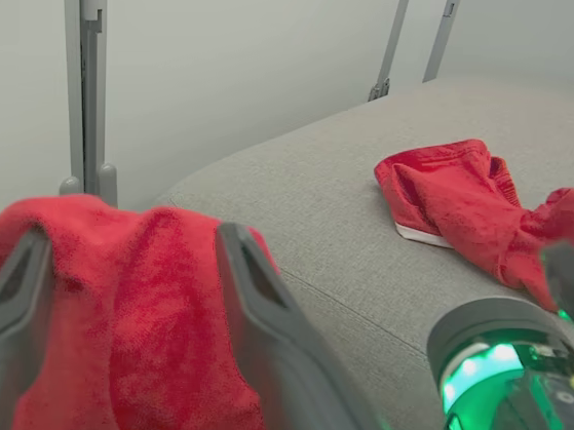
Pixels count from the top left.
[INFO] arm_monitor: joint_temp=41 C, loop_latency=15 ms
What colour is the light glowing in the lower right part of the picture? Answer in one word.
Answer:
Green
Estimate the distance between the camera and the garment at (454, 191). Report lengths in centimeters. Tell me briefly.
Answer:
I'd say 51.9 centimetres.
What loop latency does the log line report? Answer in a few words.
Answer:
15 ms
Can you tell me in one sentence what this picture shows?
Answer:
A gripper's dark fingers reach towards a piece of red fabric on a grey surface, with another crumpled red fabric item lying further back and a device with a green light at the lower right.
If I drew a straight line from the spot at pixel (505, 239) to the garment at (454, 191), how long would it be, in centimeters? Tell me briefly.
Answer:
approx 6.3 centimetres
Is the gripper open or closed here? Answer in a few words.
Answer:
It's open.
